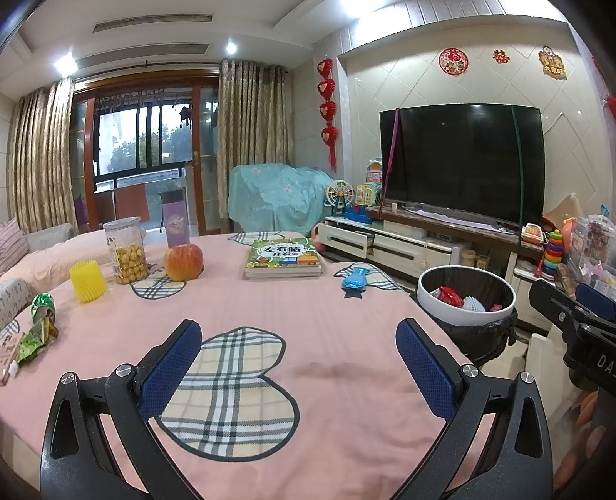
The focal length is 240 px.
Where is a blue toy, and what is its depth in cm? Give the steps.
Location: (356, 284)
Endpoints: (342, 280), (366, 285)
Apparent size = sqrt((366 - 342)^2 + (285 - 280)^2) = 25 px
Actual size ≈ 4.5 cm
Distance from the camera = focal length * actual size / apparent size = 240 * 4.5 / 25 = 43.2 cm
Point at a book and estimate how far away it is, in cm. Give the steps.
Location: (270, 257)
Endpoints: (248, 259), (318, 256)
Apparent size = sqrt((318 - 248)^2 + (259 - 256)^2) = 70 px
Actual size ≈ 15.5 cm
Distance from the camera = focal length * actual size / apparent size = 240 * 15.5 / 70 = 53.1 cm
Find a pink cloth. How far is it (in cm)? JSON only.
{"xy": [366, 427], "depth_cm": 16.3}
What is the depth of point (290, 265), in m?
0.488
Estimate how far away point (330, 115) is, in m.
2.014
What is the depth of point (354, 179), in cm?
210.6
